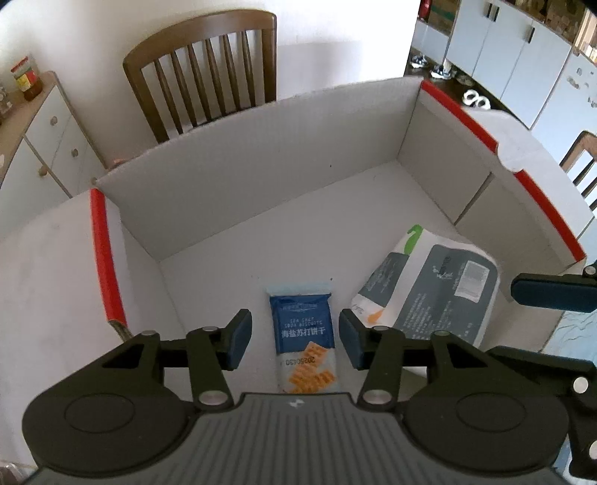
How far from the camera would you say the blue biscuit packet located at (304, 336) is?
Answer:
~19.0 cm.
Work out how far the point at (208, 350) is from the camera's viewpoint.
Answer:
~8.6 cm.
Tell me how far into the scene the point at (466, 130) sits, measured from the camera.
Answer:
~18.5 cm.
